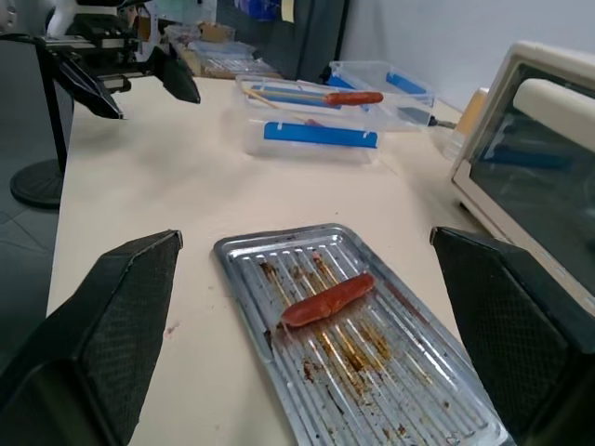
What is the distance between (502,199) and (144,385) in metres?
0.40

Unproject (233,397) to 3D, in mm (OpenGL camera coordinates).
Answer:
(-35, -104, -215)

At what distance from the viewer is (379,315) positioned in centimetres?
27.1

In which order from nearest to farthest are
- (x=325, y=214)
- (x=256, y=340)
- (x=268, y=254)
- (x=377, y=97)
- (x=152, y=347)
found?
(x=152, y=347) < (x=256, y=340) < (x=268, y=254) < (x=325, y=214) < (x=377, y=97)

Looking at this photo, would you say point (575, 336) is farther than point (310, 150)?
No

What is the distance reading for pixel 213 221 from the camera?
349mm

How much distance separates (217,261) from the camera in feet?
1.00

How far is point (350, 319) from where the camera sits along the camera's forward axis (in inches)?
10.40

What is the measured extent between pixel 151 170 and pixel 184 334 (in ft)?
0.72

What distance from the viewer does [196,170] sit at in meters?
0.42

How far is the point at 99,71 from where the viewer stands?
13.96 inches

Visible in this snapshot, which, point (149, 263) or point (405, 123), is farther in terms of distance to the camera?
point (405, 123)

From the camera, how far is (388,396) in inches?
8.66

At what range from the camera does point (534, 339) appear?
0.06m

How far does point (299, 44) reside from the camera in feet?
3.30

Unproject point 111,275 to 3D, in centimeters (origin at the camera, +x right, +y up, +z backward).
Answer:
(-3.4, -1.0, -6.8)

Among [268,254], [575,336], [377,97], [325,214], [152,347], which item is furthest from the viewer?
[377,97]

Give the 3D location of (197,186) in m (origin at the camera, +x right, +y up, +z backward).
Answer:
(-0.102, 0.037, -0.395)

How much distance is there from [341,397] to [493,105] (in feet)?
1.15

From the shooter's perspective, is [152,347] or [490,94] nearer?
[152,347]

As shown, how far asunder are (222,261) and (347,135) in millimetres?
257

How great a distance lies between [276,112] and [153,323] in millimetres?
383

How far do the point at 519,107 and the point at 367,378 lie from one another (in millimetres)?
268
